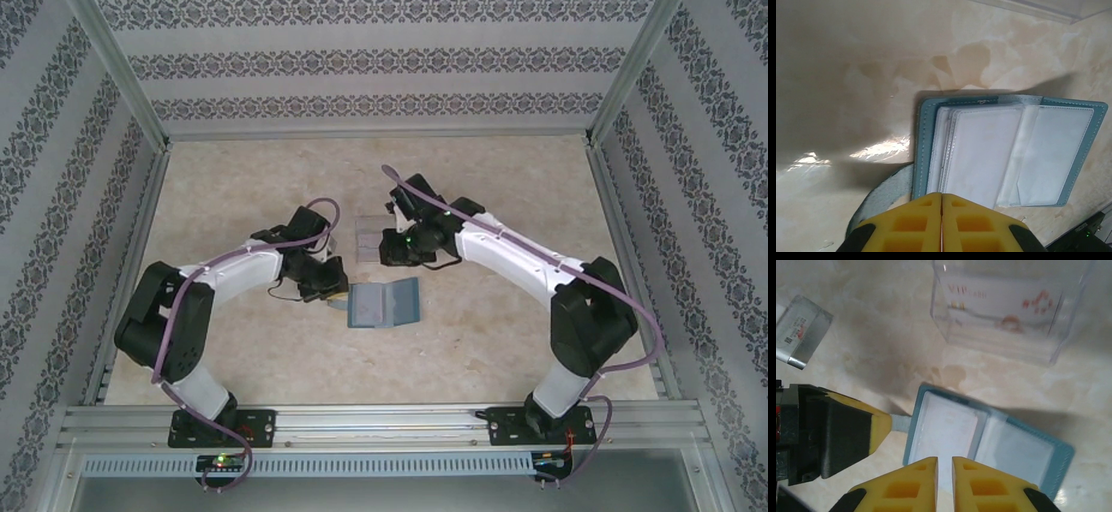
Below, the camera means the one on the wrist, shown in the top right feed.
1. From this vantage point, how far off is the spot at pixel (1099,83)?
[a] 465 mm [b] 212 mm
[b]
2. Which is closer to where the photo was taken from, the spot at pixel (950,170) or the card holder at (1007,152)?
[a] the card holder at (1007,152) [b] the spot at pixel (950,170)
[b]
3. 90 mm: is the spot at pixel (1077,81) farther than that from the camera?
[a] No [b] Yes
[b]
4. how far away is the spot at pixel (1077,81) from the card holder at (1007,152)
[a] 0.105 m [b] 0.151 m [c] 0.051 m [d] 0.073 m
[a]
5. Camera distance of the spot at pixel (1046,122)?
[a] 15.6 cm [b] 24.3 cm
[a]
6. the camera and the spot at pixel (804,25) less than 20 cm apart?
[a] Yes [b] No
[a]
